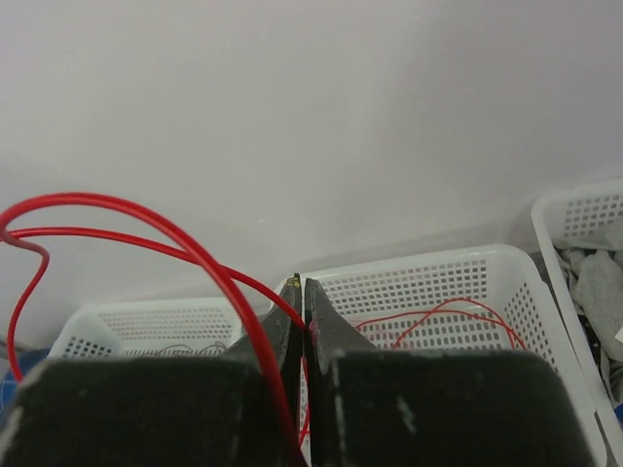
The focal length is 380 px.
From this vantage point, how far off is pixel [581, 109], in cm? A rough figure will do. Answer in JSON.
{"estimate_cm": 41}
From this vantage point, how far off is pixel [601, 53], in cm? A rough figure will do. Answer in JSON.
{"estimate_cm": 36}
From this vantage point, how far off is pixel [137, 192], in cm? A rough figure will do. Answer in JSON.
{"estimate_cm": 46}
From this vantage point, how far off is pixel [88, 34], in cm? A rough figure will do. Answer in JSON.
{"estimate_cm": 32}
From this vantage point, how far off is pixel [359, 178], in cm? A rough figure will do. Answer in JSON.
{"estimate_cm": 47}
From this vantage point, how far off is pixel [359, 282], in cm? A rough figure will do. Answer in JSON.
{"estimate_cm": 55}
